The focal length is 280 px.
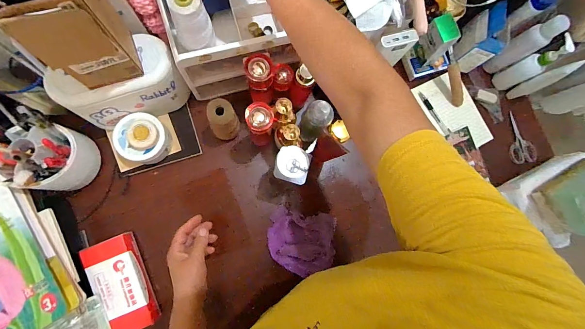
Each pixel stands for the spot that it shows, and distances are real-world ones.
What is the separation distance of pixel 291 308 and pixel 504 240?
24.2cm

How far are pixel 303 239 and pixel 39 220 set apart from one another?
0.478 meters

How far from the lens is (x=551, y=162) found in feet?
2.137

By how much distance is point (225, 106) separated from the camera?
0.520 meters

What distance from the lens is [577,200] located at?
505mm

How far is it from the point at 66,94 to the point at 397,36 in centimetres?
58.4

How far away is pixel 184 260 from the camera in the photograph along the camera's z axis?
44.2 cm

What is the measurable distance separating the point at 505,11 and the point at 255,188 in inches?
24.63

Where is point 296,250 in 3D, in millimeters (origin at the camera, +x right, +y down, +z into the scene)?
(8, 181, 589)

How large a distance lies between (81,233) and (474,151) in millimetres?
876

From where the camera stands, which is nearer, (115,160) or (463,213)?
(463,213)

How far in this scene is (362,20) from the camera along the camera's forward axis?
1.605ft

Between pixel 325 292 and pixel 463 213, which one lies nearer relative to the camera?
pixel 463 213

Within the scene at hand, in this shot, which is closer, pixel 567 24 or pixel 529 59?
pixel 567 24

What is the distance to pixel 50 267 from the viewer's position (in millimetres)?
469

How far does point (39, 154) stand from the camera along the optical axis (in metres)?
0.462

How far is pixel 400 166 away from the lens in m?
0.269

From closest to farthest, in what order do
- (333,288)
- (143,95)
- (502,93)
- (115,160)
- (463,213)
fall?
(463,213) → (333,288) → (143,95) → (115,160) → (502,93)

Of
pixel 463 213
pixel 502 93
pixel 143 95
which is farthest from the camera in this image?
pixel 502 93

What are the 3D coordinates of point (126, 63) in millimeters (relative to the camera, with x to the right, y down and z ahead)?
(-253, -154, 428)

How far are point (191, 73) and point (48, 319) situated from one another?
47.4 cm

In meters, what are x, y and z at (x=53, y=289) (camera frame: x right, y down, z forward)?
(-0.393, 0.205, 0.461)

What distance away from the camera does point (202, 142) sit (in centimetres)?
61.7
